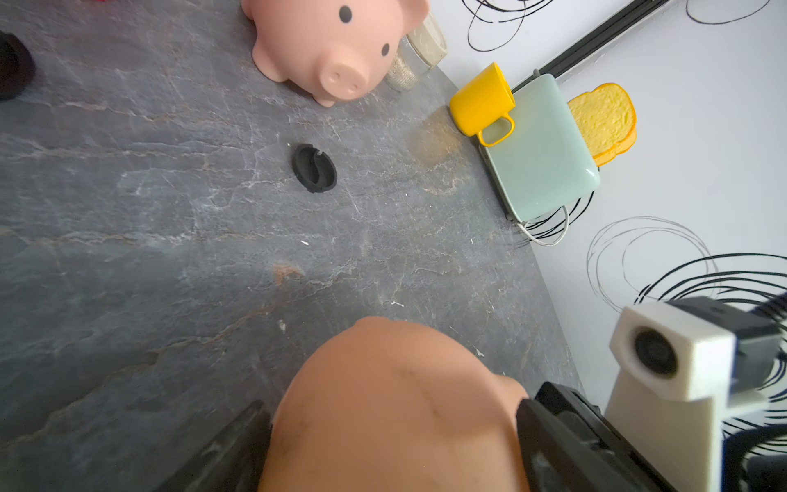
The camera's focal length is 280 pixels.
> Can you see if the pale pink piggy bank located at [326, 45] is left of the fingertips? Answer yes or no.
Yes
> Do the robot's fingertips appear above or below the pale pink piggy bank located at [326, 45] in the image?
In the image, the robot's fingertips are below the pale pink piggy bank located at [326, 45].
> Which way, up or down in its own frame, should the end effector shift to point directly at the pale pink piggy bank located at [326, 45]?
It's up.
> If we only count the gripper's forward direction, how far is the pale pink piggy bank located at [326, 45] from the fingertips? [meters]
It's 0.145 meters.
